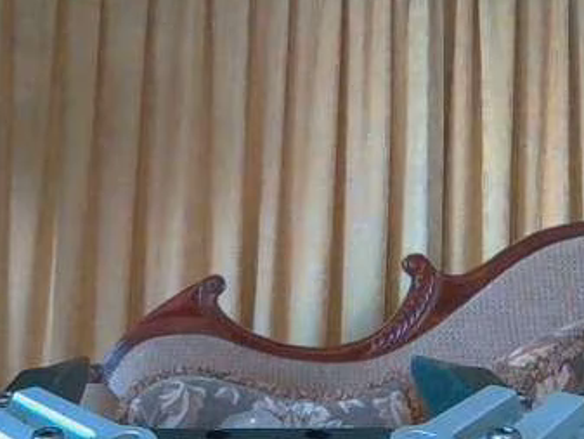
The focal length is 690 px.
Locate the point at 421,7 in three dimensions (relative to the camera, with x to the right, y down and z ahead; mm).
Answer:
(456, -751, 2469)

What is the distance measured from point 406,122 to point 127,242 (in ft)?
3.52

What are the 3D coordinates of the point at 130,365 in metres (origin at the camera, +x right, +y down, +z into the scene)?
(-0.431, 0.389, 1.794)

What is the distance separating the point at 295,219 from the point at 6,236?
1034 mm

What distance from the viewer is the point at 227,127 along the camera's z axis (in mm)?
2421

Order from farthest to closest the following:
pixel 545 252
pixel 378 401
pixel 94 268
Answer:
pixel 94 268 → pixel 545 252 → pixel 378 401

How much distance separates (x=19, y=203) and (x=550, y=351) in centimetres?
175.1

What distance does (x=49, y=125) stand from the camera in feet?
7.76

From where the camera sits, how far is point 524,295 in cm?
189.9

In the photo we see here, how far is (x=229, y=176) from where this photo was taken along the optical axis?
241.7cm

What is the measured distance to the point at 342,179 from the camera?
2453mm

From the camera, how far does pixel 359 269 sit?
2437 millimetres

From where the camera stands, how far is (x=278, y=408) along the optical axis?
163.4 centimetres

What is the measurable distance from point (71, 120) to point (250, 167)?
661 millimetres

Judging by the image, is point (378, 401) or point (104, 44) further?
point (104, 44)

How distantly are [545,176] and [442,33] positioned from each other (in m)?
0.63

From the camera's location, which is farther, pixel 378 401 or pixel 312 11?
pixel 312 11

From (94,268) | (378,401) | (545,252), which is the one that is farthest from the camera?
(94,268)

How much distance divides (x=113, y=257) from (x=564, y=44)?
1787 mm

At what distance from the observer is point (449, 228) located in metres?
2.50

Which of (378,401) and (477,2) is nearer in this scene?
(378,401)

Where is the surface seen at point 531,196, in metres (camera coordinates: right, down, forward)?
(0.847, -0.082, 2.538)

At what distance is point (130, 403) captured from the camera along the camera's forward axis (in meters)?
1.60
